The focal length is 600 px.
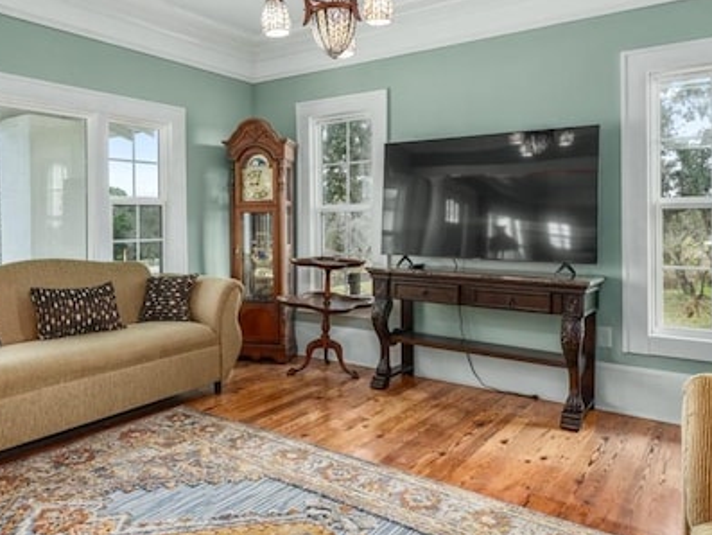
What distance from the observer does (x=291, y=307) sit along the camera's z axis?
4820 mm

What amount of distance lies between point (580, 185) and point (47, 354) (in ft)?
10.2

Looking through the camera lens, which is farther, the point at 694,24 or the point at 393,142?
the point at 393,142

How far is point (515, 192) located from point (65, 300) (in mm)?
2838

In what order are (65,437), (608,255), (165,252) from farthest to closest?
(165,252) > (608,255) > (65,437)

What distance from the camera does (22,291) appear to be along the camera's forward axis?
3.46 meters

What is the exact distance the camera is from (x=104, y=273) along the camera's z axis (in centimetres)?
390

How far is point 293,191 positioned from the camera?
198 inches

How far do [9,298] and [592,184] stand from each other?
11.4ft

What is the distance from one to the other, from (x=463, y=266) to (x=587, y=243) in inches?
33.9

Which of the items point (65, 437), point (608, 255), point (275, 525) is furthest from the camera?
point (608, 255)

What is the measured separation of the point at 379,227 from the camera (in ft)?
15.2

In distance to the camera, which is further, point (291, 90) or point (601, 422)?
point (291, 90)

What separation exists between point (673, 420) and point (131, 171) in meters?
3.91

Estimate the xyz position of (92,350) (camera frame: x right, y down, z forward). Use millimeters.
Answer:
(-1418, 444, 3185)

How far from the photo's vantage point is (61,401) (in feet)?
9.97

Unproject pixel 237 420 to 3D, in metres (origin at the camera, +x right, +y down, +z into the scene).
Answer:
(-0.68, 0.87, 3.47)

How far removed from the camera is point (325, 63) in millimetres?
4826

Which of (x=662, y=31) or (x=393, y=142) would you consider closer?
(x=662, y=31)

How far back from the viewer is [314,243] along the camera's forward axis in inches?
198

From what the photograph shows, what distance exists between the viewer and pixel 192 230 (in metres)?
4.80

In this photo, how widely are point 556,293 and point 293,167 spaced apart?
242cm

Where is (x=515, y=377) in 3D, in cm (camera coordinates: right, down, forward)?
(105, 72, 415)
